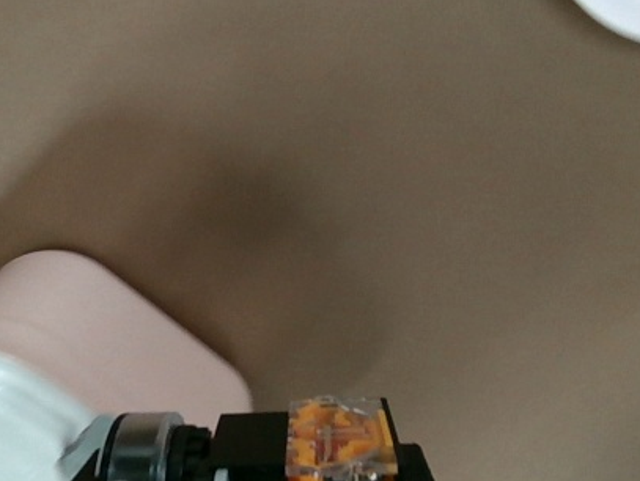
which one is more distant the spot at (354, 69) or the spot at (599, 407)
The spot at (599, 407)

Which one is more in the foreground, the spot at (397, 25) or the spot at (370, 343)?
The spot at (397, 25)

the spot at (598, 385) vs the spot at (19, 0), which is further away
The spot at (598, 385)

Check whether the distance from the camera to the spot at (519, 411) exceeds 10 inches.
Yes

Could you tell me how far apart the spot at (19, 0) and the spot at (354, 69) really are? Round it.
About 7 inches

